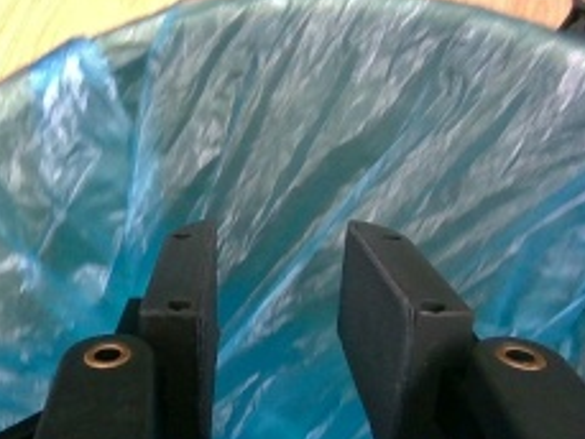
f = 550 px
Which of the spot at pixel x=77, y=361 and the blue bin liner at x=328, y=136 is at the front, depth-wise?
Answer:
the spot at pixel x=77, y=361
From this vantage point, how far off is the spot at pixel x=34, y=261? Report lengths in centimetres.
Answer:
12.6 cm
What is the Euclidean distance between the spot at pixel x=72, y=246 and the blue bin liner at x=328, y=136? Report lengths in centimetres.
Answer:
6.9 cm
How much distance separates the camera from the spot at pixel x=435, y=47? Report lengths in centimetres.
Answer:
13.8 cm
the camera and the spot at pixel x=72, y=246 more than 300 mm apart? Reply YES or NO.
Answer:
NO
